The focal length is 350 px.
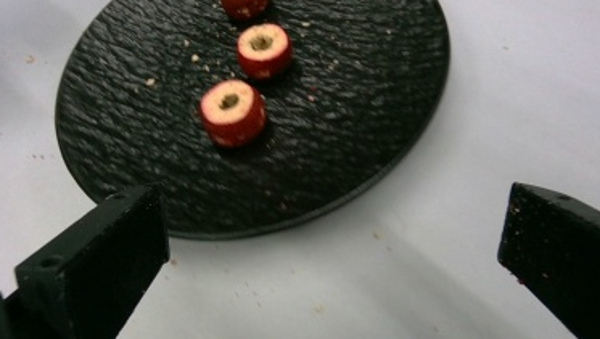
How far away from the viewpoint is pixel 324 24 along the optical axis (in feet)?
0.652

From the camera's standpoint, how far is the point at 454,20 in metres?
0.201

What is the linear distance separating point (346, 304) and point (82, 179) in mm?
132

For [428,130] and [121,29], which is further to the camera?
[121,29]

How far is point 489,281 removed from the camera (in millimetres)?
137

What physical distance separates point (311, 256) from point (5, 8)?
0.319 m

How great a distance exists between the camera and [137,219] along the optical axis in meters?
0.075

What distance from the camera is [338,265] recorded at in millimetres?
149

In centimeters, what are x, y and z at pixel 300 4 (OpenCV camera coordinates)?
(0.0, -9.9, 20.8)

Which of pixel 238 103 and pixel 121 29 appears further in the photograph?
pixel 121 29

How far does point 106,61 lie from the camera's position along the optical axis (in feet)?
0.668

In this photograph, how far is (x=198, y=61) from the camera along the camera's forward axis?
0.203 m

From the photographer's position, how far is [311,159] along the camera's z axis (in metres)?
0.155

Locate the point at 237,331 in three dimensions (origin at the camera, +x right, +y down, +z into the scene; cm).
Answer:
(-2.6, 6.6, 14.2)

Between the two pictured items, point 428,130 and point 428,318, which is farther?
point 428,130

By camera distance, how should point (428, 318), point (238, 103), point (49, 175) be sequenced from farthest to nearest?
point (49, 175) → point (238, 103) → point (428, 318)

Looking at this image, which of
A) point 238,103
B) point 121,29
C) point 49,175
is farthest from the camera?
point 121,29

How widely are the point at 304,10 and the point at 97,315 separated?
192 mm

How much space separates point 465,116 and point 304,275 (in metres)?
0.109

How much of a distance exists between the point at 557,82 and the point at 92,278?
0.684 feet

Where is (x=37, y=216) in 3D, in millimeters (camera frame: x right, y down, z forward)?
(-138, 25, 183)

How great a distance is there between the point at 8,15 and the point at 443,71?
1.069 feet

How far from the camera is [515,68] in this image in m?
0.180
